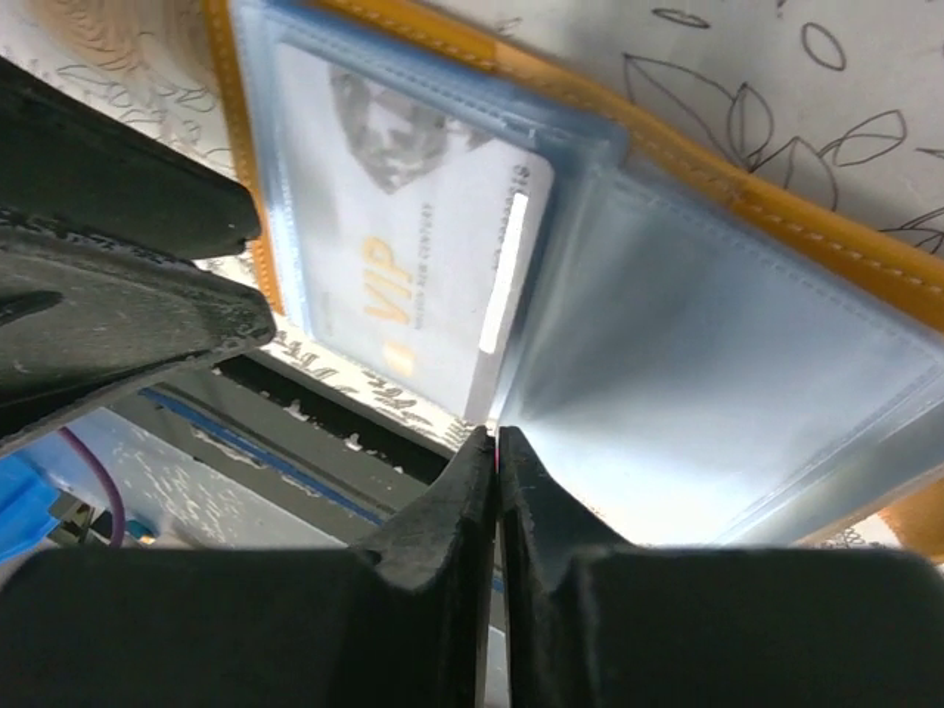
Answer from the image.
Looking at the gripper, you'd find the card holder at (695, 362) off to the right in this shot.
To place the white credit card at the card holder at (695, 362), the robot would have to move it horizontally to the right in the image.
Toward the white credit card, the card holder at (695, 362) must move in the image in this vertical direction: up.
